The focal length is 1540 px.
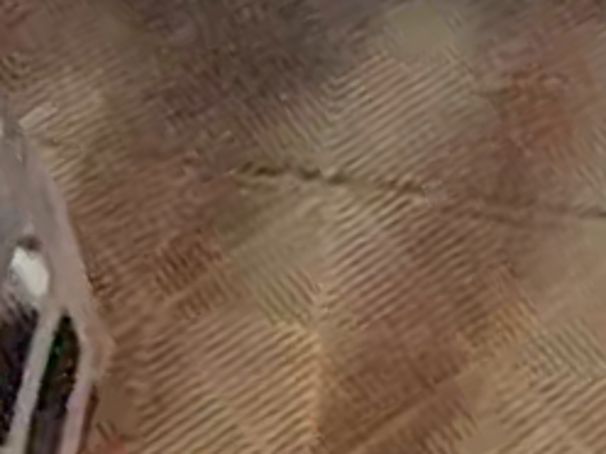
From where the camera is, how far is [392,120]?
2.040 metres

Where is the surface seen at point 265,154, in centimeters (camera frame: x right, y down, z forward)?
(-4.9, -9.3, 199.3)

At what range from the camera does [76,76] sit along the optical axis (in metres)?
1.978

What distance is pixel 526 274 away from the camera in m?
1.923

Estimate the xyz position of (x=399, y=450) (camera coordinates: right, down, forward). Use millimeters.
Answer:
(108, 253, 1761)

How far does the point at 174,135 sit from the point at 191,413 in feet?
1.284

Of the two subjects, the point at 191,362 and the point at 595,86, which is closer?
the point at 191,362

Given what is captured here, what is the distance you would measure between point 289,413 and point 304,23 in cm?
59.2

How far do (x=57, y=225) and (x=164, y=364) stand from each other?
0.292m

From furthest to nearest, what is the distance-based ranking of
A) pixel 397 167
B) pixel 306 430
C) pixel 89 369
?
pixel 397 167, pixel 306 430, pixel 89 369

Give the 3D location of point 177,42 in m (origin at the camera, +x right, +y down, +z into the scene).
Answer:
(-0.167, -0.246, 2.046)

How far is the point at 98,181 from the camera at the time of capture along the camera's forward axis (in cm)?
188.8

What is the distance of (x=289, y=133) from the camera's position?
2019 mm

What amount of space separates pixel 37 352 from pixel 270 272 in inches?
16.44

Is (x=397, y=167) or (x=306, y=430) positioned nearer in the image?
(x=306, y=430)

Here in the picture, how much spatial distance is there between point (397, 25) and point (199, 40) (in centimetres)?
27.4

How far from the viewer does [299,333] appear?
1842 mm

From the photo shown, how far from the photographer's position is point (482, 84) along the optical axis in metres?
2.063

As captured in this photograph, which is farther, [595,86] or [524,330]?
[595,86]

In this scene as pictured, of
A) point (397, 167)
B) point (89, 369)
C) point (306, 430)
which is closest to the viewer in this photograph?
point (89, 369)

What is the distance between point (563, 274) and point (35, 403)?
27.70 inches

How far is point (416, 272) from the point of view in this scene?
190.6 cm

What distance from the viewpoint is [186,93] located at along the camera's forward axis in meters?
2.012
